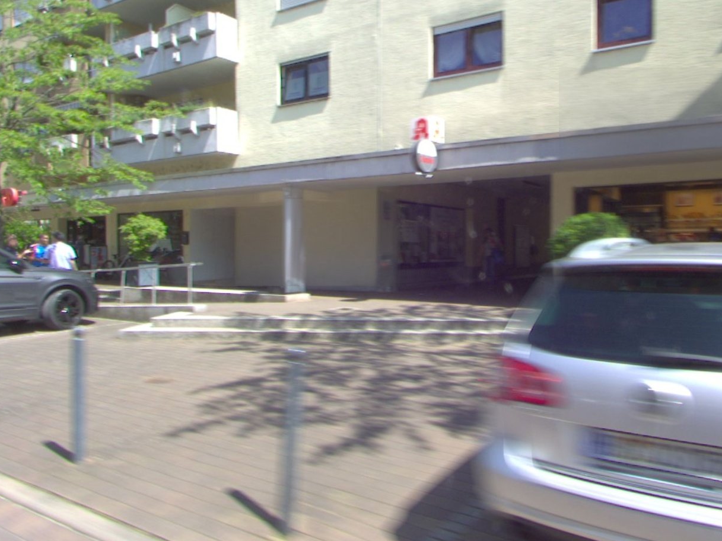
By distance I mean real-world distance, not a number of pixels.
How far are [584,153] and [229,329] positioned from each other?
6687mm

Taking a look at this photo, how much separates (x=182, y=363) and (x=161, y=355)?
0.61m

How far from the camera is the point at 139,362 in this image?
787cm

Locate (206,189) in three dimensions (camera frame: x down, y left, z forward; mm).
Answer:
(-2094, 4139, 16168)

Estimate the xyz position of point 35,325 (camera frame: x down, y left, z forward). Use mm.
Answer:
(992, 6123, 11793)

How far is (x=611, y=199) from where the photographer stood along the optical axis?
14613 millimetres

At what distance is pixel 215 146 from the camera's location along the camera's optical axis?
1794cm

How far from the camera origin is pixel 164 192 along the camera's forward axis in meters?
17.3

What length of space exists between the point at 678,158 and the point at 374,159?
6.08 metres

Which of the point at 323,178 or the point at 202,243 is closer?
the point at 323,178

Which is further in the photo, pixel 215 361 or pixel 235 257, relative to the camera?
pixel 235 257

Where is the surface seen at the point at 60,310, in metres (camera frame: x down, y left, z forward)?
(0.67, 5.31, 11.02)

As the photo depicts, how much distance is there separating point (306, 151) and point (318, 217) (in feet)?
6.27

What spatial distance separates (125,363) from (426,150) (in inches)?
255

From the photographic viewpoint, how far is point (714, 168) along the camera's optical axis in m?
10.4

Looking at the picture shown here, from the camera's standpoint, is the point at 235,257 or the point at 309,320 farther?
the point at 235,257

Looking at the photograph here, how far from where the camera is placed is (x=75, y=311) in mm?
11203

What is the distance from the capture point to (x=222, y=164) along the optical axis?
1896 centimetres

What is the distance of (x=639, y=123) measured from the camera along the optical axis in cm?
910

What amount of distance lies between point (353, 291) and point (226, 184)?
4297 mm

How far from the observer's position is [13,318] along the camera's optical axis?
10.3 m

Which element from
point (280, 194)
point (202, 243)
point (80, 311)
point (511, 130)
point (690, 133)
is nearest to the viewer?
point (690, 133)

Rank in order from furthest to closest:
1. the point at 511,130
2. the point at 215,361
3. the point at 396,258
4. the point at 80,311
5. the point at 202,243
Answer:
the point at 202,243, the point at 396,258, the point at 511,130, the point at 80,311, the point at 215,361
